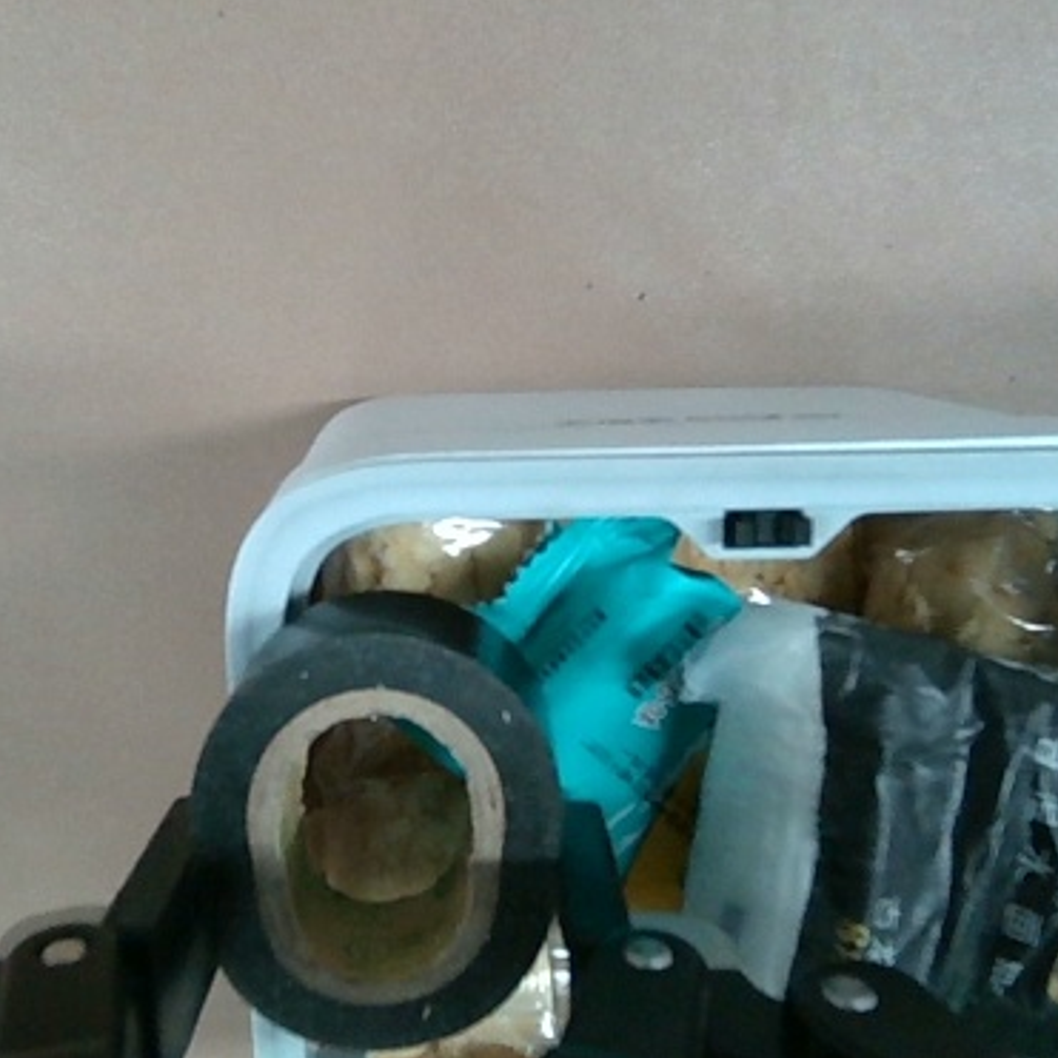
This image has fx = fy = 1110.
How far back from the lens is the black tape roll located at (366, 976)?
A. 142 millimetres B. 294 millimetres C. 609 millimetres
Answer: A
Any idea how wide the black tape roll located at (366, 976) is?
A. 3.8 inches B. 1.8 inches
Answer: B
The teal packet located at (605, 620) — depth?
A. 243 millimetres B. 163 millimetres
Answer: B
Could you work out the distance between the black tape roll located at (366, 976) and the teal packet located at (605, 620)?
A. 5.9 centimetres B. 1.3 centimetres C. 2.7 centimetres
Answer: A
